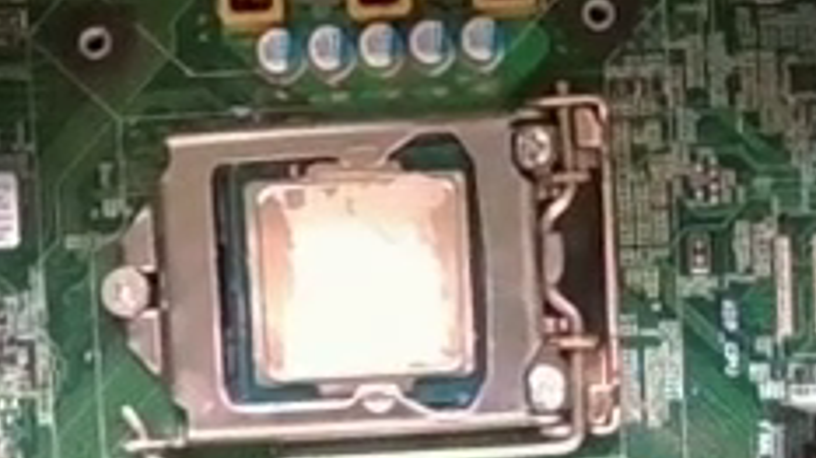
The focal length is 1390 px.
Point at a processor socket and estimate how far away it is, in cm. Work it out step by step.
Position in the image: (334, 281)
Opposite edges: (127, 329), (616, 284)
Size in the image = sqrt((616 - 127)**2 + (329 - 284)**2) = 491 px
Physical size ~ 7.3 cm
Distance = focal length * physical size / size in the image = 1390 * 7.3 / 491 = 20.7 cm
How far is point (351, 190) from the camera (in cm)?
20.3
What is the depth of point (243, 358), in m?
0.21
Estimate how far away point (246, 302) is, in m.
0.20
